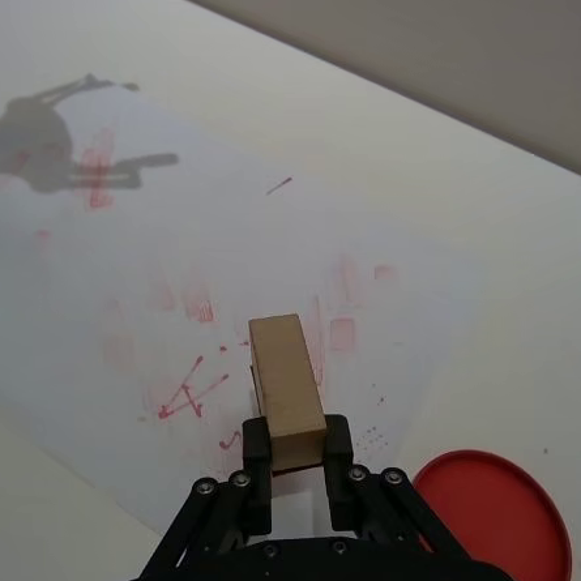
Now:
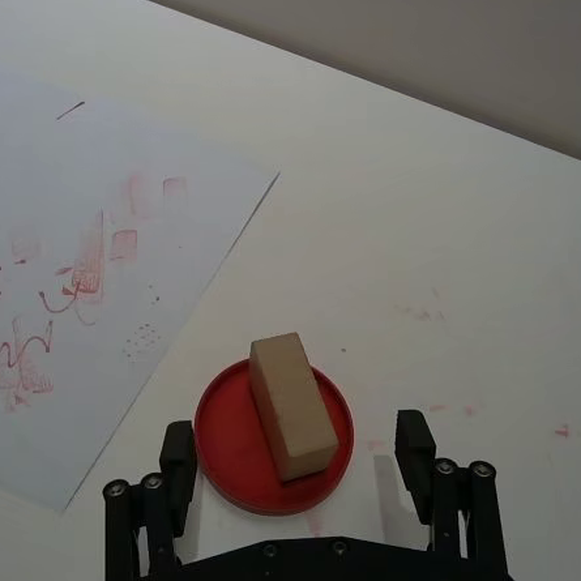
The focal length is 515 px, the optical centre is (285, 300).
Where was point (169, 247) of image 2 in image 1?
[385, 340]
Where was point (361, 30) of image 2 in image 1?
[557, 119]
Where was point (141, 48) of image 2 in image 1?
[340, 125]
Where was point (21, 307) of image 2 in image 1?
[247, 391]
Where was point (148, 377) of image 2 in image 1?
hidden
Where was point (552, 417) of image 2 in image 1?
out of view
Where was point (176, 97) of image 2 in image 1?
[378, 178]
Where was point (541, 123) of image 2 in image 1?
out of view
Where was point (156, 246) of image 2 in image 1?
[372, 337]
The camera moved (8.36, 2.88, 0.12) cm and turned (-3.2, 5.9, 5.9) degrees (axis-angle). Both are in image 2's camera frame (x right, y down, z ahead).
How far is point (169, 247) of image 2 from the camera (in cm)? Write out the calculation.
In image 1: (385, 340)
Lens distortion: small
Without the rotation = (385, 340) rotated by (3.2, -5.9, -5.9) degrees = (333, 303)
Parallax in x = 333 - 169 = 164 px
Pixels from centre = 333 - 285 = 48 px
Depth = (focal length * move right - pixels from centre * move ahead) / parallax = (515 * 8.36 - 48 * 0.12) / 164 = (4305.4 - 5.76) / 164 = 4299.64 / 164 = 26.2 cm
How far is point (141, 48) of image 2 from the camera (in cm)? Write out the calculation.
In image 1: (340, 125)
Lens distortion: small
Without the rotation = (340, 125) rotated by (3.2, -5.9, -5.9) degrees = (267, 91)
Parallax in x = 267 - 141 = 126 px
Pixels from centre = 267 - 285 = -18 px
Depth = (focal length * move right - pixels from centre * move ahead) / parallax = (515 * 8.36 - (-18) * 0.12) / 126 = (4305.4 - (-2.16)) / 126 = 4307.56 / 126 = 34.2 cm
